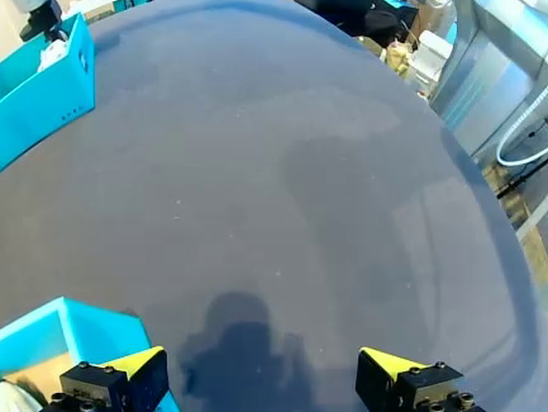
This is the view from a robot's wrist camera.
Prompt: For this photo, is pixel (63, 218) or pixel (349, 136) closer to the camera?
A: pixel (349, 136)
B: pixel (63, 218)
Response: B

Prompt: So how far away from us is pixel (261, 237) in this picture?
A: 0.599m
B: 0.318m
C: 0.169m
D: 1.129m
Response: B

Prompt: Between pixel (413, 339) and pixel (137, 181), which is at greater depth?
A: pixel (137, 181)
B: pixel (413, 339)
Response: A

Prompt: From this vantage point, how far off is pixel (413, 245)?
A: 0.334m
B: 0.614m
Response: A

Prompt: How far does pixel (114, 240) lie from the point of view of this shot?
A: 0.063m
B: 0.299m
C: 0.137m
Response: B

